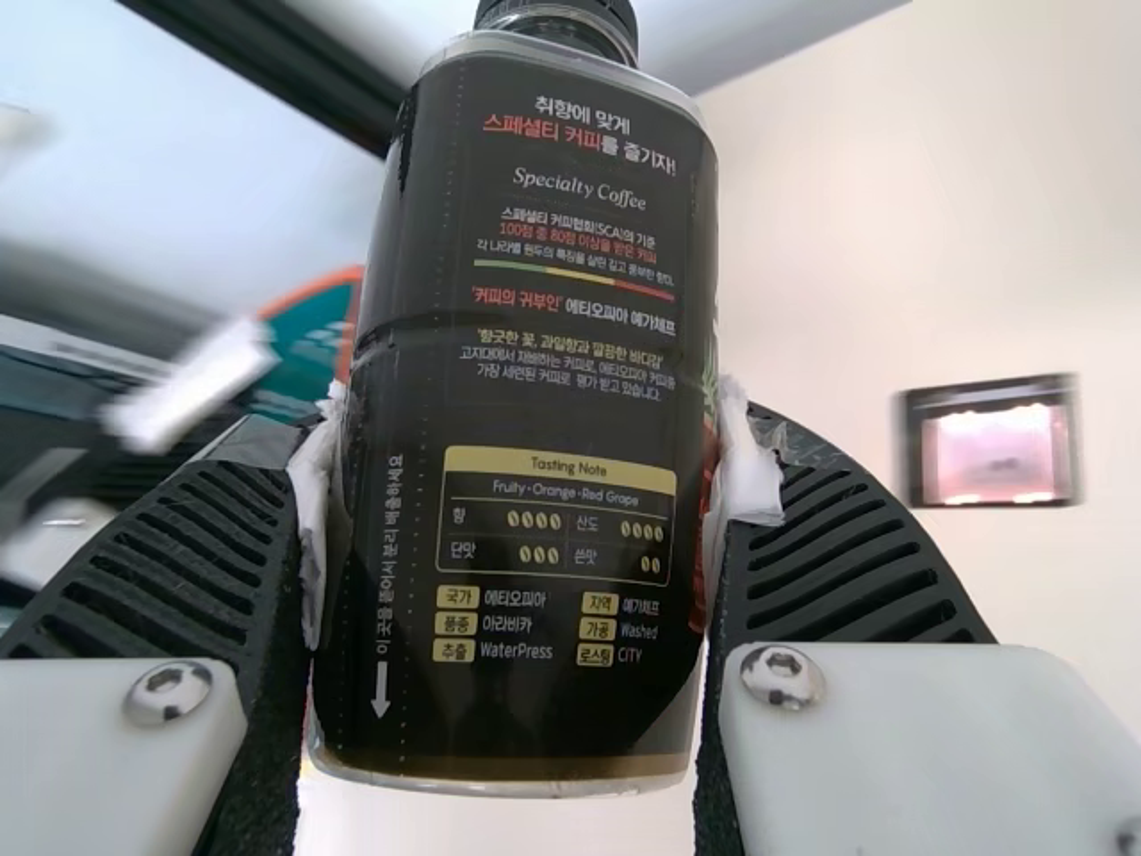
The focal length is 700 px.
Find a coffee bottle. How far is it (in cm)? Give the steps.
Position in the image: (533, 391)
Edge pixels: (352, 376), (716, 409)
Size in the image = √((716 − 352)² + (409 − 376)²) = 365 px
Actual size ≈ 5.2 cm
Distance = focal length × actual size ÷ size in the image = 700 × 5.2 ÷ 365 = 10.0 cm
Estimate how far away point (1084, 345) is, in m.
0.262
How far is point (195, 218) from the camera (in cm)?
77.5
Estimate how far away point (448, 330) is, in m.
0.093
